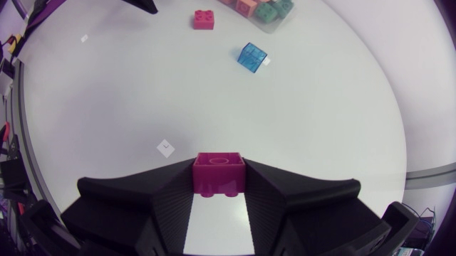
the blue brick at <251, 57> real width ... 3 centimeters
deeper object, the blue brick at <251, 57> vs the magenta brick at <219, 173> ... the blue brick
straight-line distance the blue brick at <251, 57> to the magenta brick at <219, 173> ... 17 centimeters
